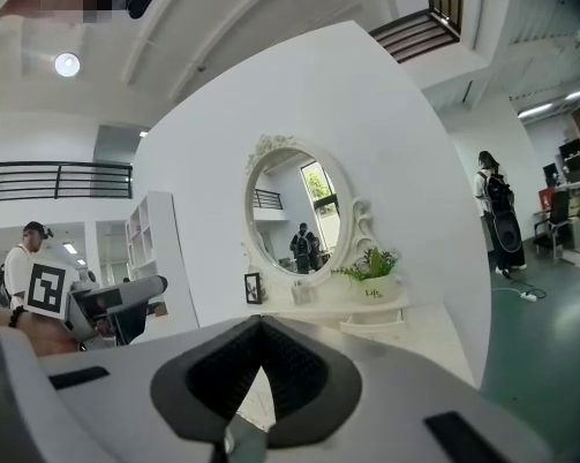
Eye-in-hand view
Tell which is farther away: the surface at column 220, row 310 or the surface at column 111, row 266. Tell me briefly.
The surface at column 111, row 266 is more distant.
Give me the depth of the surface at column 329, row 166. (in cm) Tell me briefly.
That's 63 centimetres.
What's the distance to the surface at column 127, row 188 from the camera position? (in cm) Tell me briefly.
Its depth is about 279 centimetres.
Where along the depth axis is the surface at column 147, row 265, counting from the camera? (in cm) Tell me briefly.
The camera is 134 centimetres from the surface at column 147, row 265.
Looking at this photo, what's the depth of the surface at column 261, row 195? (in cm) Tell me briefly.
It's roughly 86 centimetres from the lens.
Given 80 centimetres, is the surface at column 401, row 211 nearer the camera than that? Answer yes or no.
yes
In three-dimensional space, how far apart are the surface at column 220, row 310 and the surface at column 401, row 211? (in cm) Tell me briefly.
Estimated: 118 centimetres.
